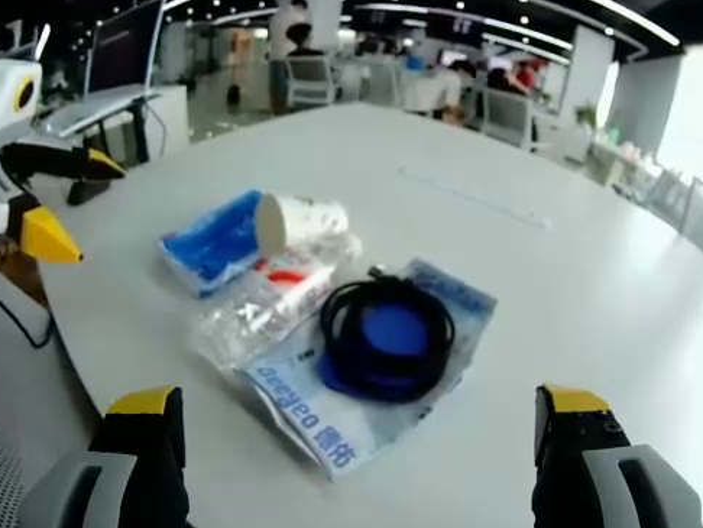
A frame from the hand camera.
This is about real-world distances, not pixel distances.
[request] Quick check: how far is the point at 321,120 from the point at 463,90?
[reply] 78.3 inches
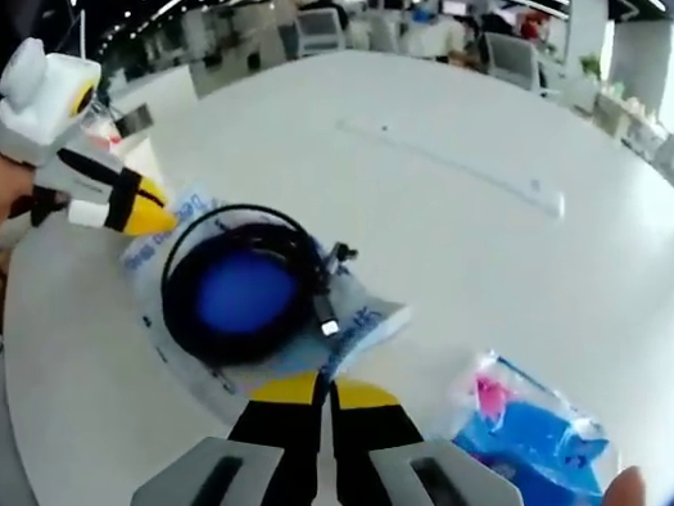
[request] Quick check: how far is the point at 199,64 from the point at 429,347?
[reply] 202.4 inches
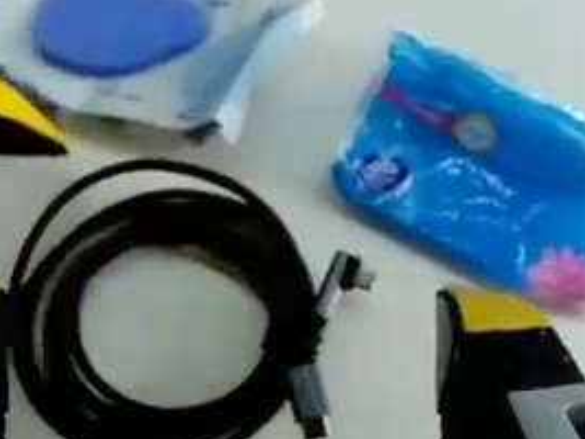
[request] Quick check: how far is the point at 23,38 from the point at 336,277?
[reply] 8.8 inches
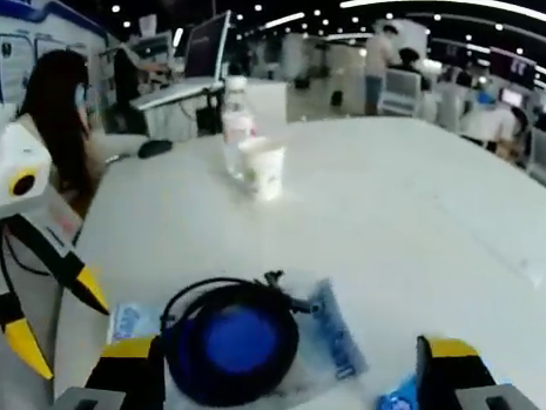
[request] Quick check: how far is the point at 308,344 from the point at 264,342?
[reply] 1.4 inches
